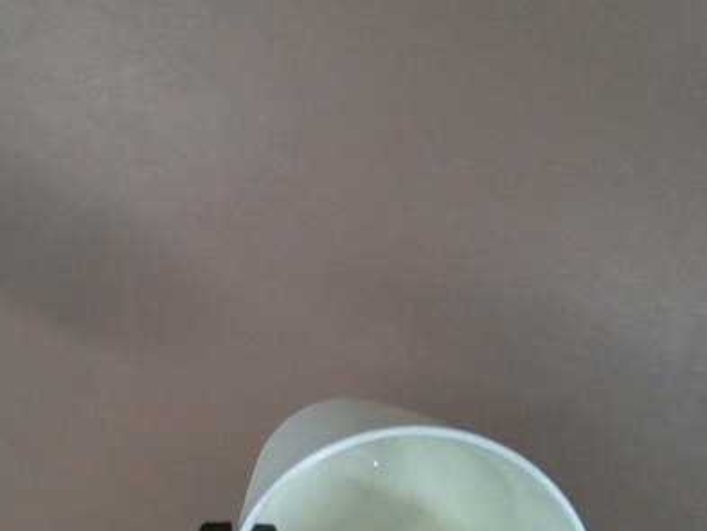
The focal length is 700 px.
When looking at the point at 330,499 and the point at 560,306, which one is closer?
the point at 330,499

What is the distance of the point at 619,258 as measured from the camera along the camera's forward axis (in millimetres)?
392

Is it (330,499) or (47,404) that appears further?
(47,404)

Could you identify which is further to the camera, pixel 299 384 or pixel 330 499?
pixel 299 384

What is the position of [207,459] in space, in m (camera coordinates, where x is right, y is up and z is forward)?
(-0.084, -0.112, 0.388)

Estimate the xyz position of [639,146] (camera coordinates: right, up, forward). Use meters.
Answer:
(0.148, 0.061, 0.386)

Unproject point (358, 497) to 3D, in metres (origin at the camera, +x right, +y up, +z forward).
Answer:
(0.002, -0.075, 0.221)

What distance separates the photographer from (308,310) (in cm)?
38.4

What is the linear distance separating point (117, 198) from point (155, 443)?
0.14 metres

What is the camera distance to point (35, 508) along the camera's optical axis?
0.39 metres

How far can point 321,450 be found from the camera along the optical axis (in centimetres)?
13.4

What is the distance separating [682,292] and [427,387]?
0.15 meters

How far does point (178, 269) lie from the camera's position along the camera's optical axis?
1.238 ft

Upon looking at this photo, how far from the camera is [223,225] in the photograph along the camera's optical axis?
377 mm

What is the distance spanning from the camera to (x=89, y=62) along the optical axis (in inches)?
14.35

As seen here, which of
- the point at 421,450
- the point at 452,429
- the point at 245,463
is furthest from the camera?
the point at 245,463

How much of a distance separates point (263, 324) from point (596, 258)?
183 mm

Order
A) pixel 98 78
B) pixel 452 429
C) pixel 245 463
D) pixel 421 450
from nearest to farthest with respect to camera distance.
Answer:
1. pixel 452 429
2. pixel 421 450
3. pixel 98 78
4. pixel 245 463

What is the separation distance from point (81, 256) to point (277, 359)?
0.402 ft

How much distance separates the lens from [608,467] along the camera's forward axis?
40.3cm

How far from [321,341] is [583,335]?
14.4 centimetres

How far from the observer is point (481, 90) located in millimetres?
379

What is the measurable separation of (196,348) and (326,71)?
164 millimetres
